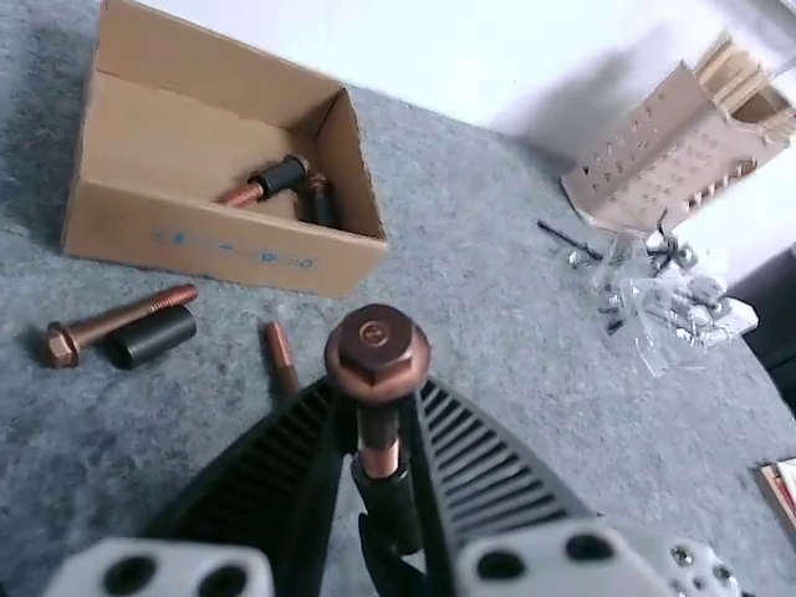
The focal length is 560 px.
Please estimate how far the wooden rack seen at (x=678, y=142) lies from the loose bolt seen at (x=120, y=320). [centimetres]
Roughly 48.0 cm.
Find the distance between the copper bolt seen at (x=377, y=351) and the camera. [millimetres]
Roughly 111 mm.
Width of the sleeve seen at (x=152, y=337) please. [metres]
Roughly 0.018 m.
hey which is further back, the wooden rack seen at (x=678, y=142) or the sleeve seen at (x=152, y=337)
The wooden rack.
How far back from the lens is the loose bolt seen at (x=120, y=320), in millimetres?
Roughly 247 mm.
